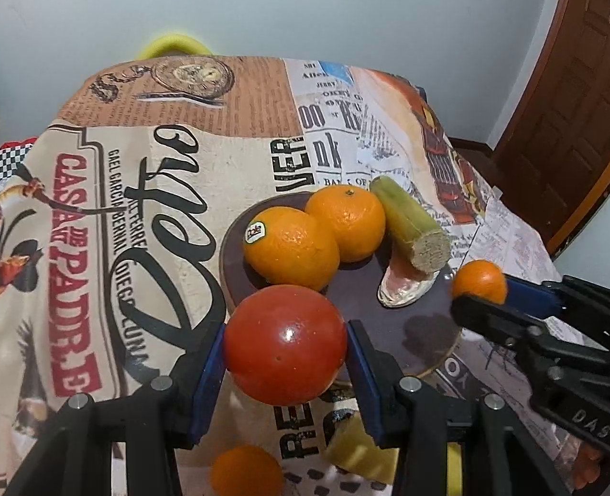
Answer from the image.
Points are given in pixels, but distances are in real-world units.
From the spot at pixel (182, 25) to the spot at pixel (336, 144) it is 38.0 in.
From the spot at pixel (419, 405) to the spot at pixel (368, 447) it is 3.4 in.
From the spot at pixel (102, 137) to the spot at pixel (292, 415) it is 13.2 in.
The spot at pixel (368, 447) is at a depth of 5.0 in.
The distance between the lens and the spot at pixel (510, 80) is 54.9 in.
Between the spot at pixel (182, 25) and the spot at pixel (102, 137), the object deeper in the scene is the spot at pixel (182, 25).
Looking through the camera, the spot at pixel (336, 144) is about 13.4 in away.
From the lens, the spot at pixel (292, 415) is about 6.1 in away.
